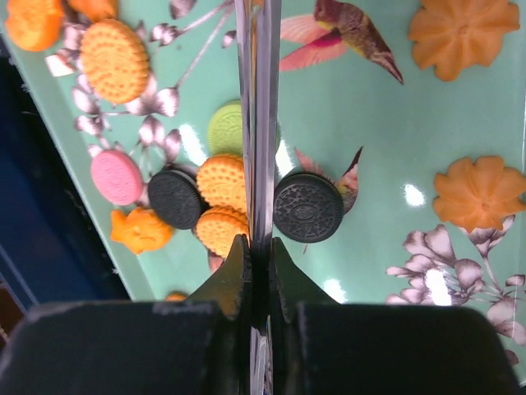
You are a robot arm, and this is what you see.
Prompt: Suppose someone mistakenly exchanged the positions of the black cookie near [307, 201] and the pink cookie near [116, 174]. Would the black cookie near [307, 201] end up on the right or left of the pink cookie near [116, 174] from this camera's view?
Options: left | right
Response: left

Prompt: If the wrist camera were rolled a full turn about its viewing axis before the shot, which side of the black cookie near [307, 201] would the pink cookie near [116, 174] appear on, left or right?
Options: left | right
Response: left

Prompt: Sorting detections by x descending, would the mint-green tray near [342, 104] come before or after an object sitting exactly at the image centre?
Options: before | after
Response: before

